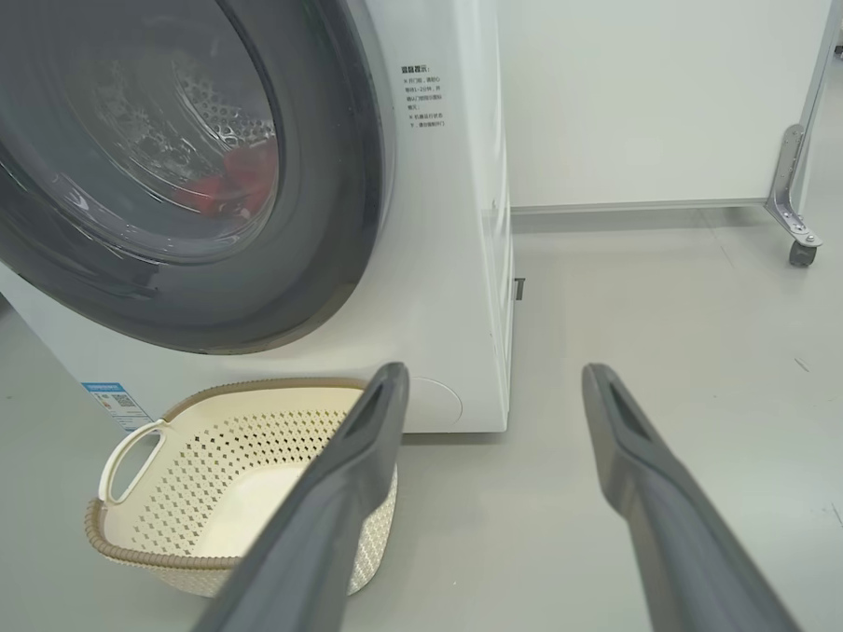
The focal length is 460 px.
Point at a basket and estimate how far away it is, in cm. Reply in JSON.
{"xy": [247, 432], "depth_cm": 56.7}
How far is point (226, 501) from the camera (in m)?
0.562
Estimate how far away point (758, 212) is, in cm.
102.1
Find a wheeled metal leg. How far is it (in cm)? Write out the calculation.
Position in the image: (807, 240)
Endpoints: (781, 144), (799, 266)
Span in the image = √((799 − 781)² + (266 − 144)²) = 123 px
Real span ≈ 24.0 cm
Distance = focal length × real span / span in the image = 460 × 24.0 / 123 = 89.8 cm
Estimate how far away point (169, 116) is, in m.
0.439
